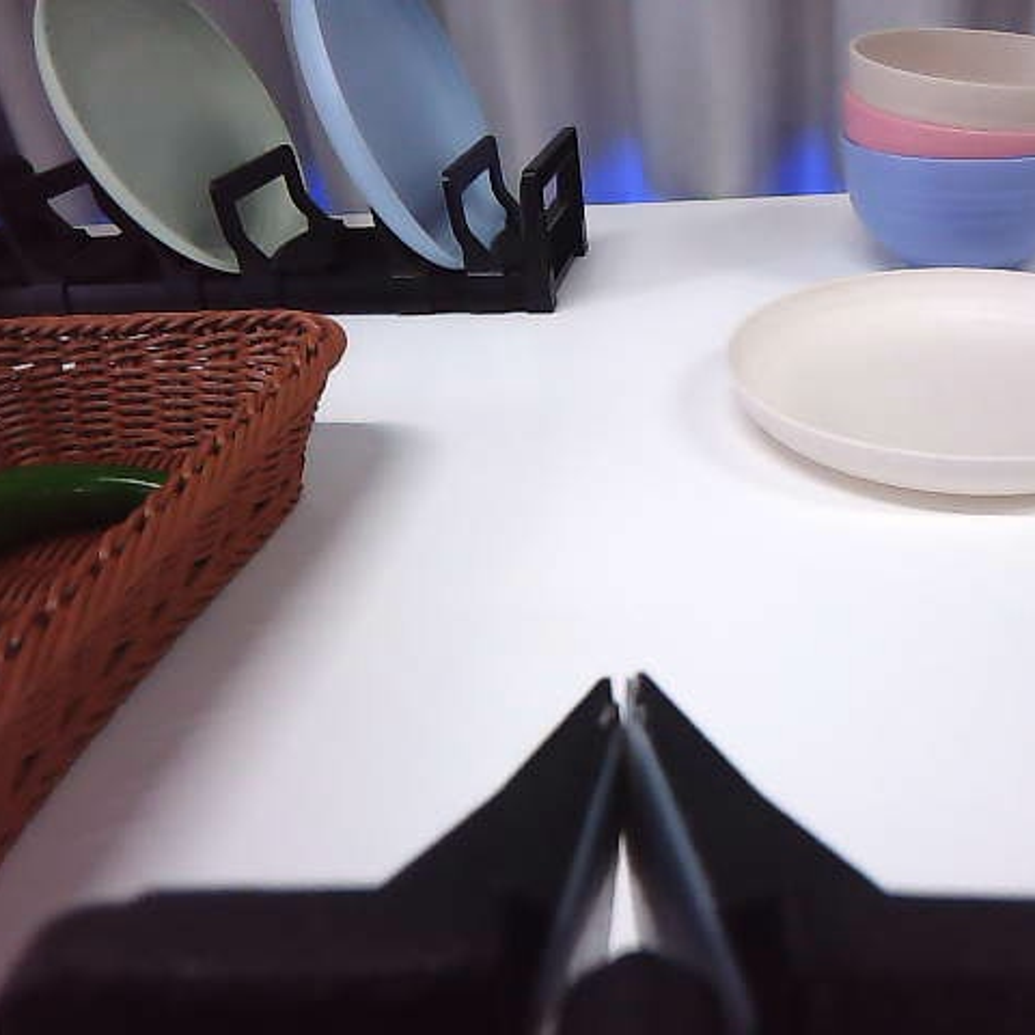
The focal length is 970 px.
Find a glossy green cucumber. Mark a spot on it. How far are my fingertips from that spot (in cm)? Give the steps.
Where the fingertips would meet: pixel (633, 748), depth ≈ 12.3 cm
Glossy green cucumber: pixel (26, 512), depth ≈ 34.8 cm
Ahead = object depth − fingertip depth = 34.8 − 12.3 = 22.5 cm
Right of the fingertips ≈ -21.4 cm
Down from the fingertips ≈ -3.1 cm
Straight-line distance = √(ahead² + right² + down²) = √(22.5² + (-21.4)² + (-3.1)²) = 31.2 cm
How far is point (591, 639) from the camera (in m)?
0.318
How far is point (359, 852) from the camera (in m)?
0.252
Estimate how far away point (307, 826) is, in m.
0.261
